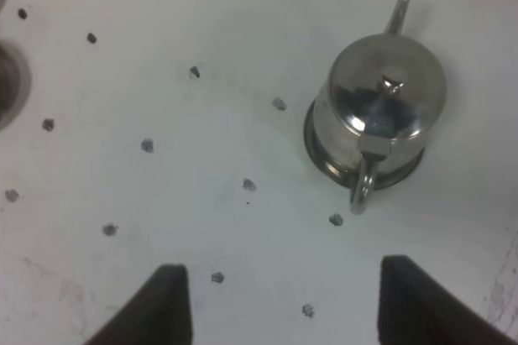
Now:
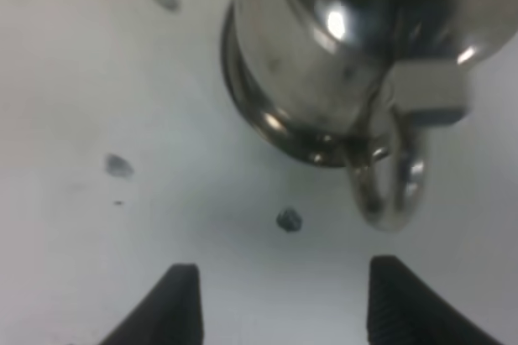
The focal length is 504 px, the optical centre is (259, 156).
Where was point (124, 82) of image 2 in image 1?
[255, 144]
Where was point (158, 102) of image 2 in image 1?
[271, 155]
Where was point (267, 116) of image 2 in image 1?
[327, 164]
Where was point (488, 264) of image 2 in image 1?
[446, 254]
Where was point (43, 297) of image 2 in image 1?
[209, 246]
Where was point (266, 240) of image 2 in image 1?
[323, 229]
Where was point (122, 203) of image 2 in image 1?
[250, 203]
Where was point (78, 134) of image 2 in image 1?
[231, 168]
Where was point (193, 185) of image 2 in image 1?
[286, 198]
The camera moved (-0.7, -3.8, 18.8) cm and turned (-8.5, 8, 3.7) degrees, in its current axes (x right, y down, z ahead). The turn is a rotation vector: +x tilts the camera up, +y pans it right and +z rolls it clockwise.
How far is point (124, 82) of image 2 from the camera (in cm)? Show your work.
Match in image 1: (255, 144)
Lens distortion: small
Without the rotation = (255, 144) rotated by (8.5, -8, -3.7) degrees = (180, 70)
Shift in x = 180 - 124 = 56 px
Pixels from centre = 180 - 259 = -79 px
Depth = (focal length × move right - pixels from centre × move ahead) / shift = (504 × (-0.7) - (-79) × 18.8) / 56 = (-352.8 - (-1485.2)) / 56 = 1132.4 / 56 = 20.2 cm
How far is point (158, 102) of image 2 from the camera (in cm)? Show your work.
Match in image 1: (271, 155)
Lens distortion: small
Without the rotation = (271, 155) rotated by (8.5, -8, -3.7) degrees = (197, 81)
Shift in x = 197 - 158 = 39 px
Pixels from centre = 197 - 259 = -62 px
Depth = (focal length × move right - pixels from centre × move ahead) / shift = (504 × (-0.7) - (-62) × 18.8) / 39 = (-352.8 - (-1165.6)) / 39 = 812.8 / 39 = 20.8 cm
